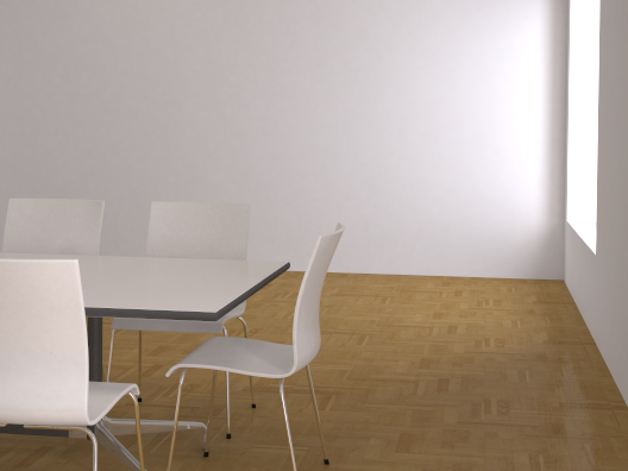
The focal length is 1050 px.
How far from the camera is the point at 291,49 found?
360 inches

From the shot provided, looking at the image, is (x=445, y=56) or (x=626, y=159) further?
(x=445, y=56)

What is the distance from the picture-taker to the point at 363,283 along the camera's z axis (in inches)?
340

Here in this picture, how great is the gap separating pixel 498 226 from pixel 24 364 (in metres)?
6.52

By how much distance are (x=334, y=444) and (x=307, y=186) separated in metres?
5.04

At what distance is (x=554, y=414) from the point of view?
190 inches

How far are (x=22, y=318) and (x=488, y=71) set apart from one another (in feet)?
21.6

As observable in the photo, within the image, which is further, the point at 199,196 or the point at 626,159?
the point at 199,196

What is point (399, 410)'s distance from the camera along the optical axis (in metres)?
4.86

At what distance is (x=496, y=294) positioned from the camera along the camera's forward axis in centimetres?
817

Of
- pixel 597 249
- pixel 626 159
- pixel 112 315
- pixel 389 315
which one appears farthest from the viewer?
pixel 389 315

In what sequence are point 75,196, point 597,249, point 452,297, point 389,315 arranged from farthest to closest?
point 75,196
point 452,297
point 389,315
point 597,249

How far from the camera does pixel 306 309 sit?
3620mm

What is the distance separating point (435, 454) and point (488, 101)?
518 centimetres

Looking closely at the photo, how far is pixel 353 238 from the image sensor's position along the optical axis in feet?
30.2

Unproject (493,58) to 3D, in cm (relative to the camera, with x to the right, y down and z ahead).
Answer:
(152, -150, 886)

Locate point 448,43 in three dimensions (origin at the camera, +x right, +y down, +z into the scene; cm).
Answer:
(115, -164, 891)

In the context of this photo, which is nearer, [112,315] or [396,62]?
[112,315]

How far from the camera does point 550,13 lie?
8.75m

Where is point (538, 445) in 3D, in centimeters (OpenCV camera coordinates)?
(91, 85, 437)

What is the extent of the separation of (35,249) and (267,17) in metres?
4.70

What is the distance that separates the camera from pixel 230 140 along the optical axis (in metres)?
9.31

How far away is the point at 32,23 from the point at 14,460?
20.4 feet
